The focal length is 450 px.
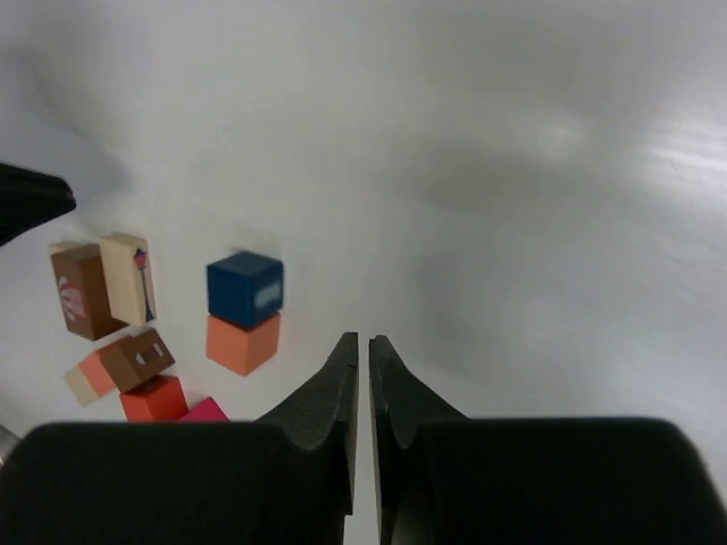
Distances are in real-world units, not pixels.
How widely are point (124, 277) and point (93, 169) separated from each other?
7.6 cm

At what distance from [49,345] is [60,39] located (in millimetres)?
263

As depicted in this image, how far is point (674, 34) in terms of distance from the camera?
14.6 cm

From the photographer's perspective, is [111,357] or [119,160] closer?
[119,160]

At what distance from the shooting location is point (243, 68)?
222 millimetres

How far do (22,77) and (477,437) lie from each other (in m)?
0.389

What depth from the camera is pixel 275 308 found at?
254 mm

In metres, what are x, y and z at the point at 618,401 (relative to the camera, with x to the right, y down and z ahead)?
(0.106, 0.053, 0.191)

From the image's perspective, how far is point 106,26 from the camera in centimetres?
25.3

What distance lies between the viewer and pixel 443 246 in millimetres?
205

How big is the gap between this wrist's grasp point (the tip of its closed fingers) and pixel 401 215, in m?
0.081

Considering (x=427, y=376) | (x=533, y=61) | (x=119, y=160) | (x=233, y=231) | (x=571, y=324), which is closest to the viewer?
(x=533, y=61)

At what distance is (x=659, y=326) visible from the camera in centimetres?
17.5

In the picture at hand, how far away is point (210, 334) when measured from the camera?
251 millimetres

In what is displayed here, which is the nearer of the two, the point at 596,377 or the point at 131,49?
the point at 596,377

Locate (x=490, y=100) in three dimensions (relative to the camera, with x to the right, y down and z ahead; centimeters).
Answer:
(4.7, -7.1, 17.7)

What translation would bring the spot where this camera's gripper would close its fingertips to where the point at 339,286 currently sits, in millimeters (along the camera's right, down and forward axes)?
(-15, -17, 89)

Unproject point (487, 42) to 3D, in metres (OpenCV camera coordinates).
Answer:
(0.045, -0.091, 0.171)

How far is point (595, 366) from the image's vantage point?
0.626ft

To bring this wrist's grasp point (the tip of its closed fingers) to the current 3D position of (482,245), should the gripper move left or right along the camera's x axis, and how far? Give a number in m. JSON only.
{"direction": "right", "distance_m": 0.051}

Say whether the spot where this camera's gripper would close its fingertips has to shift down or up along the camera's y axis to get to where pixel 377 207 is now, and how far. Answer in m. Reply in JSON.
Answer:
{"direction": "up", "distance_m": 0.055}

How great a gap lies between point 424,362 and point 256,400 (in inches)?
5.08

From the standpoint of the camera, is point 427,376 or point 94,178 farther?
point 94,178

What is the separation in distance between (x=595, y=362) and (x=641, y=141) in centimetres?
9.1

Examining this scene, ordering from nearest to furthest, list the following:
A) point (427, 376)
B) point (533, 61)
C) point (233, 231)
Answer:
1. point (533, 61)
2. point (427, 376)
3. point (233, 231)

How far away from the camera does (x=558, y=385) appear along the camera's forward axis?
20.1cm

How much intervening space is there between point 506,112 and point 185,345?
254 mm
